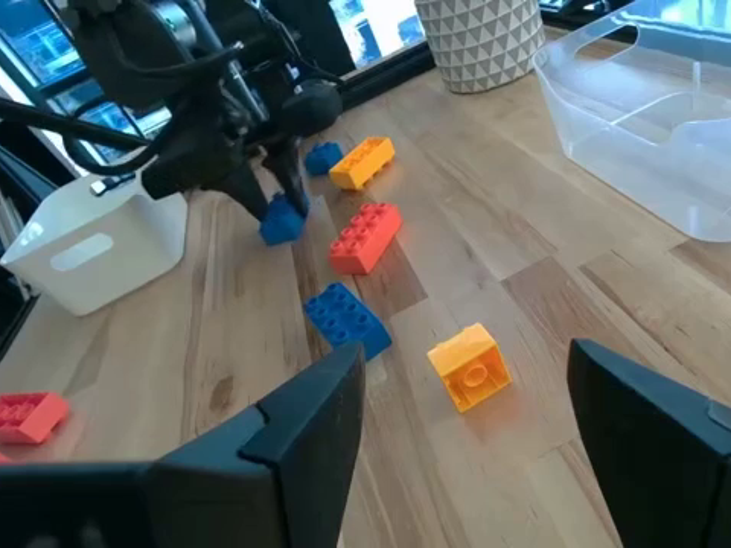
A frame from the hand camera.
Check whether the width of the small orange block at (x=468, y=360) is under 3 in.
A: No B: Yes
B
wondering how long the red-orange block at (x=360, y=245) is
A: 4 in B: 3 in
B
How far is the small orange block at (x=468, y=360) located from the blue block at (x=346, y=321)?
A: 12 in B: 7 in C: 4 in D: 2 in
C
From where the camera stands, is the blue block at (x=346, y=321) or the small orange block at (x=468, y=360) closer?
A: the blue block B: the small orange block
B
